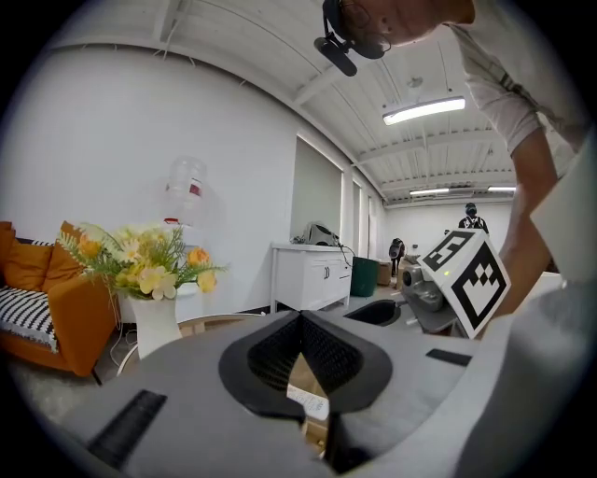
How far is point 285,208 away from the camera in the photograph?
5.531 feet

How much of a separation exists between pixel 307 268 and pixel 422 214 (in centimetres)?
503.6

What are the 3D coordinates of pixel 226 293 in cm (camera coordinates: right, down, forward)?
(-66.9, 51.9, 117.2)

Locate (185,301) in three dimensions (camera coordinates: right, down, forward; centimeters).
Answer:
(-70.5, 39.5, 69.3)

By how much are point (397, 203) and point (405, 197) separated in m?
0.371

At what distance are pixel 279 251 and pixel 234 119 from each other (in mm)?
1551

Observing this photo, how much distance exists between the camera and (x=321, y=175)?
2.361 meters

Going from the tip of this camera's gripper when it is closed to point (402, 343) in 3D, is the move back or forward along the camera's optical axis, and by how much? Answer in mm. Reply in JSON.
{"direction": "back", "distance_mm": 62}

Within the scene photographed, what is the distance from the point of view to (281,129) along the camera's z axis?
1.626 metres

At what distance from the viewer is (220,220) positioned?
1160 millimetres

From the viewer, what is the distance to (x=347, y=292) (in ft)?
5.758

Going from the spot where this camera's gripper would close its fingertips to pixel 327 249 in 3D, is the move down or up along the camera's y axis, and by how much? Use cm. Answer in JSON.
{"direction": "down", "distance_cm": 6.5}

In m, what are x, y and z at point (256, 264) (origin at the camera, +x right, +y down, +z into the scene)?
(-0.428, 0.278, 1.408)

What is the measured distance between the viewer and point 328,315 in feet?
0.333

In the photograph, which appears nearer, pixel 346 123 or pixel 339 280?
pixel 339 280

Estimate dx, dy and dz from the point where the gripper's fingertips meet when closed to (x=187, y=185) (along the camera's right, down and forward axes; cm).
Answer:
(-74.0, -39.9, 64.1)

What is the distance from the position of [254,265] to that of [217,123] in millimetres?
1516

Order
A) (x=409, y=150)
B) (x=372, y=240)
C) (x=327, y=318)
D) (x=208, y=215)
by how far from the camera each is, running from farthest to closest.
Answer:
(x=372, y=240), (x=409, y=150), (x=208, y=215), (x=327, y=318)

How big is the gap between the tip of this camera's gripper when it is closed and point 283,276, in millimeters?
1334

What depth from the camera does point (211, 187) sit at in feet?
3.589

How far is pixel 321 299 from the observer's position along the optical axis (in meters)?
1.357

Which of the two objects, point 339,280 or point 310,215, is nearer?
point 339,280

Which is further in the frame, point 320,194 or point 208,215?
point 320,194

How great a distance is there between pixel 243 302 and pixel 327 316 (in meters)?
1.449

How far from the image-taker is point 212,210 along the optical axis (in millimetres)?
1107

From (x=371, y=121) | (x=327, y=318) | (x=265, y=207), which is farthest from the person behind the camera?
(x=371, y=121)

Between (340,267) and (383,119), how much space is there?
2121 mm
